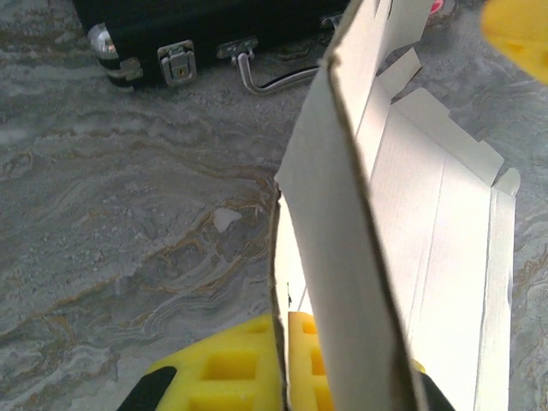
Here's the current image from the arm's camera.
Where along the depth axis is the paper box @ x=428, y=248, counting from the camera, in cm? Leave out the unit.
27.4

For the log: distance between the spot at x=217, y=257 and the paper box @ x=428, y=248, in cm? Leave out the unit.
17.1

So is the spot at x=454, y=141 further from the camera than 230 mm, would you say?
yes

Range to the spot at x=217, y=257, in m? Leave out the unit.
0.257

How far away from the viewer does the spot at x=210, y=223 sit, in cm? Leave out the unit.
26.2

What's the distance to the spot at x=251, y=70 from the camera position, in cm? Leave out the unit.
29.7

